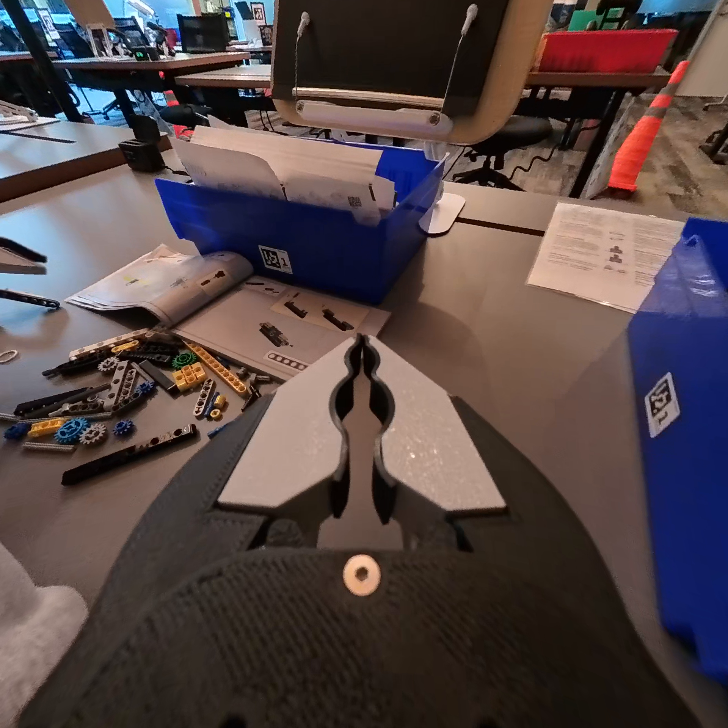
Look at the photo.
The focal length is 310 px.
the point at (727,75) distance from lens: 4.18 m.
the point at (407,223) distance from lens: 0.33 m.
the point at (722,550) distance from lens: 0.13 m.
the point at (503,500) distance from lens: 0.07 m.
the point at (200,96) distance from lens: 1.99 m.
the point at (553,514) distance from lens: 0.06 m.
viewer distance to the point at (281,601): 0.05 m.
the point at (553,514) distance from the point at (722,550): 0.15 m.
